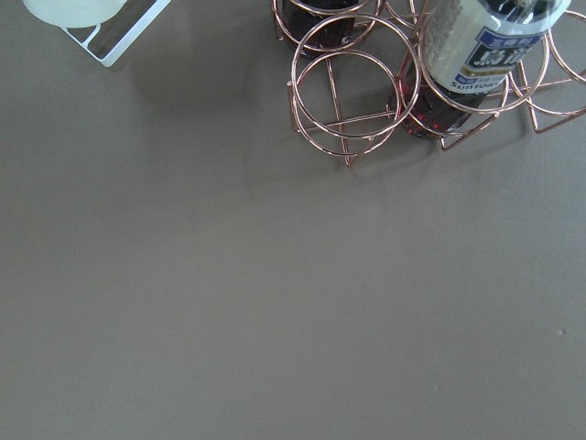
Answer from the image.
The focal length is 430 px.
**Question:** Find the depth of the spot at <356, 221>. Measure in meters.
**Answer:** 0.397 m from the camera.

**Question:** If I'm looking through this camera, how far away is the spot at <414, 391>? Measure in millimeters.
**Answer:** 385 mm, roughly.

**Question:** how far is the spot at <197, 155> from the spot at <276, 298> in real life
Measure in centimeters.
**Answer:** approx 15.4 cm

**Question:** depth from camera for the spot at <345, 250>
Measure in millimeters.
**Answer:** Looks like 395 mm.

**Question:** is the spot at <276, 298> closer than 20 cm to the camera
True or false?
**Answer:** false

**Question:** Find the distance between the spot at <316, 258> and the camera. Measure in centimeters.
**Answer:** Approximately 39.5 cm.

